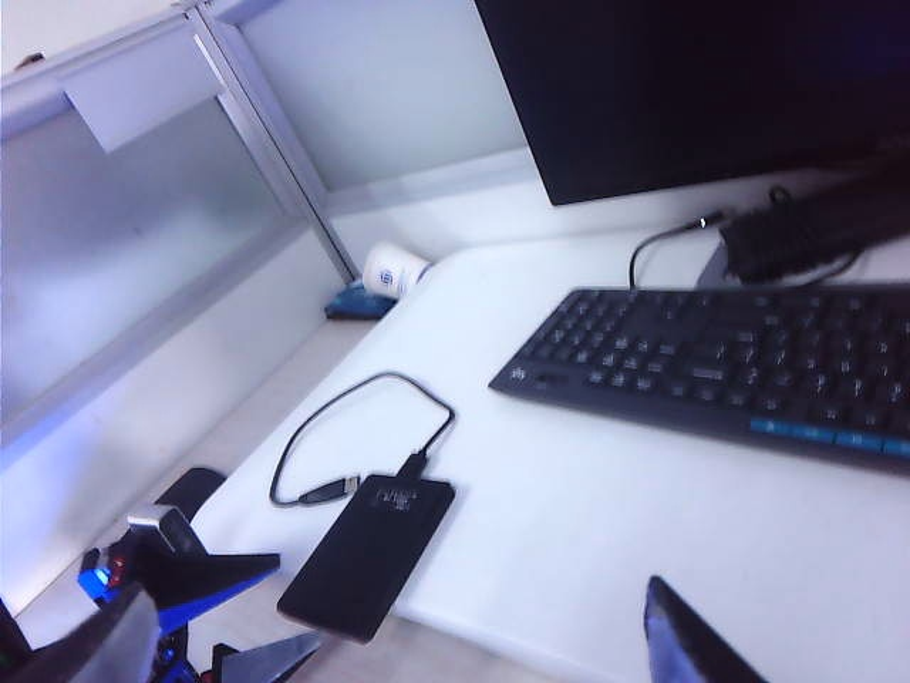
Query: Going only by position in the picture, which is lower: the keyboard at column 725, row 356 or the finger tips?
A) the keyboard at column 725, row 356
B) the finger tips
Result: B
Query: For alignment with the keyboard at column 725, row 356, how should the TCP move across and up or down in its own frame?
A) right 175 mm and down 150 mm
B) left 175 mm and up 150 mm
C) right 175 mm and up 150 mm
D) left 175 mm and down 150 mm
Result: A
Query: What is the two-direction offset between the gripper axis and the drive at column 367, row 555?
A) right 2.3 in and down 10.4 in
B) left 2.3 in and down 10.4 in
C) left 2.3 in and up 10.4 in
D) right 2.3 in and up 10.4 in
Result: B
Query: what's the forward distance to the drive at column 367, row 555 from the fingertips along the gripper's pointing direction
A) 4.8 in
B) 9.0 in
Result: B
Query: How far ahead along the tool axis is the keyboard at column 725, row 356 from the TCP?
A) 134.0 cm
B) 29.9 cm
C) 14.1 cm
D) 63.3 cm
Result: B
